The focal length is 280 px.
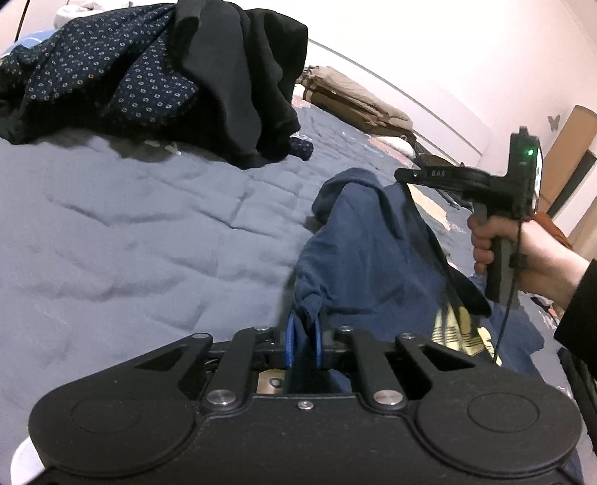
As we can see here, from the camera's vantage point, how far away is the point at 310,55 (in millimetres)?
1345

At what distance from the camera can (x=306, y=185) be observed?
41.3 cm

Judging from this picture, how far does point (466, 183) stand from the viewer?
0.246 metres

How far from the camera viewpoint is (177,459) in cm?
3.8

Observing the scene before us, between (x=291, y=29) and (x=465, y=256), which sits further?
(x=465, y=256)

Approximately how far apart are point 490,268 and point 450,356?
25.1cm

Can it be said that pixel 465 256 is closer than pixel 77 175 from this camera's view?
No

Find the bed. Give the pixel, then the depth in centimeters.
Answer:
[126,231], 19.2 centimeters

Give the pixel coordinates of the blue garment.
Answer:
(366, 243)

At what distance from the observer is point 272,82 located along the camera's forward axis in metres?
0.364

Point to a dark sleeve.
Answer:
[579, 299]

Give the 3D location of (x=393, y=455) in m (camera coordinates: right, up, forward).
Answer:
(0.017, -0.039, 0.040)

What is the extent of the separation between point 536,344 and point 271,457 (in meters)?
0.631

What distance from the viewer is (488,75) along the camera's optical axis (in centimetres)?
133.7

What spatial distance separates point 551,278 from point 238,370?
1.046 feet

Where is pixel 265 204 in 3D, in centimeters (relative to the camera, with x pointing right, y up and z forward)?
(-3.6, 4.2, 31.9)

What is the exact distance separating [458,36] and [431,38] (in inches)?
8.11

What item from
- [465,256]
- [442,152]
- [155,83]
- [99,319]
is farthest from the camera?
[442,152]

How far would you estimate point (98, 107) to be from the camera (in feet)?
0.778

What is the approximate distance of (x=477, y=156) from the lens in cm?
161.4
